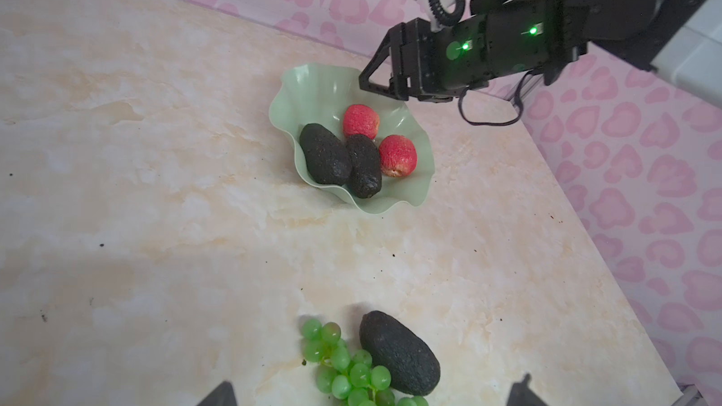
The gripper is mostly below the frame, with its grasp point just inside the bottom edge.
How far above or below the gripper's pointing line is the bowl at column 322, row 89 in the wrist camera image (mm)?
up by 59 millimeters

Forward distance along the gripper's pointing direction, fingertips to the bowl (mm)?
394 millimeters

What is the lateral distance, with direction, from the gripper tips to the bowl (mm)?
left by 61 millimeters

